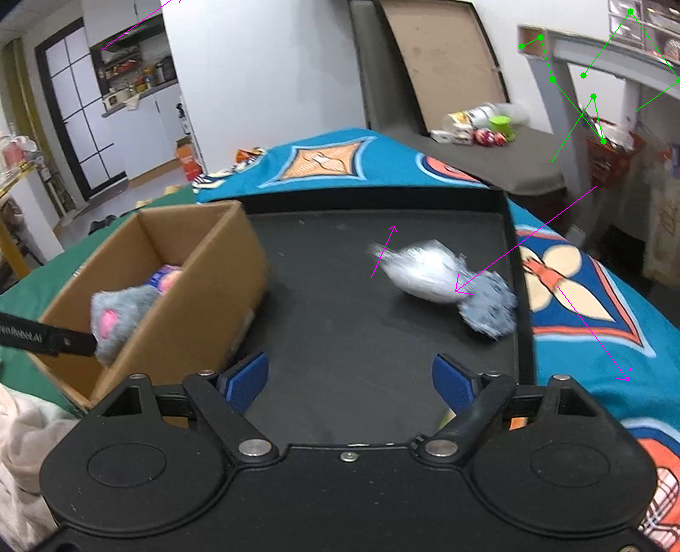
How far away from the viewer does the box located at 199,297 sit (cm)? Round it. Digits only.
20
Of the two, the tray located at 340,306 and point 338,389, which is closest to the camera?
point 338,389
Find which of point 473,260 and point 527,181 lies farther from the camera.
point 527,181
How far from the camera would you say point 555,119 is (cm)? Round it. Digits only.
33
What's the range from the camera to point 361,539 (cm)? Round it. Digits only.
4
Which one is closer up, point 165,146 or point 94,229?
point 94,229
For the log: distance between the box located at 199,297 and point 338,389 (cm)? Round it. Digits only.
12
